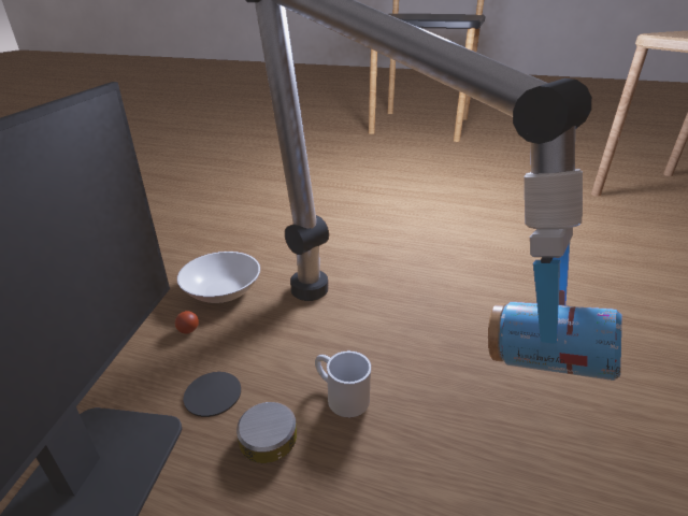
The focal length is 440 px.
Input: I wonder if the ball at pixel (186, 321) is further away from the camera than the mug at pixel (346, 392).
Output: Yes.
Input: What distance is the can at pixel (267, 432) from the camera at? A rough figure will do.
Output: The depth of the can at pixel (267, 432) is 0.63 m.
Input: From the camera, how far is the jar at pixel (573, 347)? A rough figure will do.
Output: The jar at pixel (573, 347) appears at a camera distance of 0.52 m.
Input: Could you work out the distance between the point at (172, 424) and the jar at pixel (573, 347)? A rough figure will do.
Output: The vector from the point at (172, 424) to the jar at pixel (573, 347) has a length of 0.57 m.
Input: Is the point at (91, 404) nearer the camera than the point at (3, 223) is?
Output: No.
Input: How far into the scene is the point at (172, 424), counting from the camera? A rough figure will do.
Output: The depth of the point at (172, 424) is 0.67 m.
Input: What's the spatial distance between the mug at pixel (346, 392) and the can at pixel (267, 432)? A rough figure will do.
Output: A string stretched from the mug at pixel (346, 392) to the can at pixel (267, 432) would measure 0.13 m.
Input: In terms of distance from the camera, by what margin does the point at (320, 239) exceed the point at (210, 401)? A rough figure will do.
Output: Relative to the point at (210, 401), the point at (320, 239) is further back by 0.18 m.
